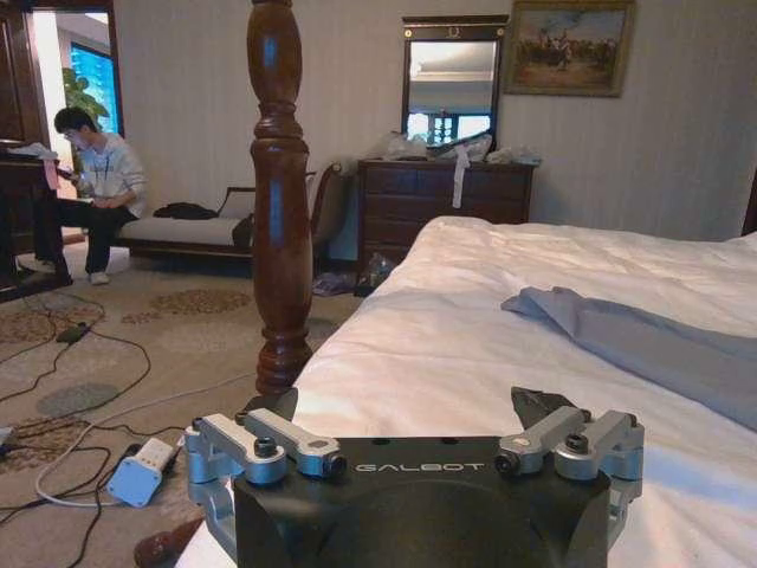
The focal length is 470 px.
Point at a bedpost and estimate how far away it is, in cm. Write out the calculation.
Location: (282, 251)
Opposite edges: (256, 197), (306, 195)
Apparent size = sqrt((306 - 256)**2 + (197 - 195)**2) = 50 px
Actual size ~ 7.6 cm
Distance = focal length * actual size / apparent size = 470 * 7.6 / 50 = 71.4 cm
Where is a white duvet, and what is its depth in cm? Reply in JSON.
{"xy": [427, 361], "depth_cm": 39.9}
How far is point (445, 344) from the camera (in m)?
0.442
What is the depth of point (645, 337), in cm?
47.8
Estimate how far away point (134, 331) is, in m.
2.274
